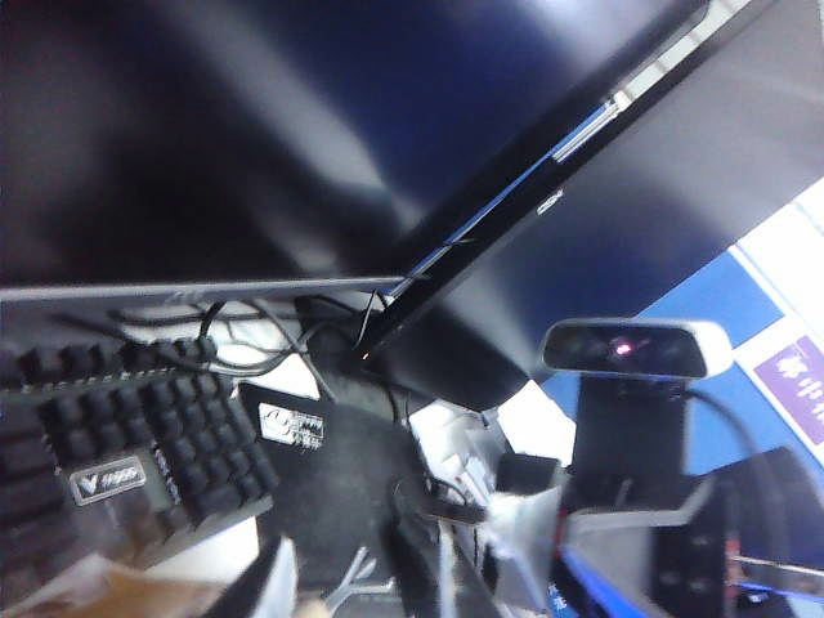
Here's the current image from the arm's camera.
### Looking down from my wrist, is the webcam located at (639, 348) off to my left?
Nope

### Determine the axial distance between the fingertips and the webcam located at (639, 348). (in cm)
Estimated 14.2cm.

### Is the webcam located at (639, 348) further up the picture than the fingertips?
Yep.

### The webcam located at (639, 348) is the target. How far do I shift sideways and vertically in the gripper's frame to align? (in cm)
Go 9.8cm to the right and 5.3cm down.

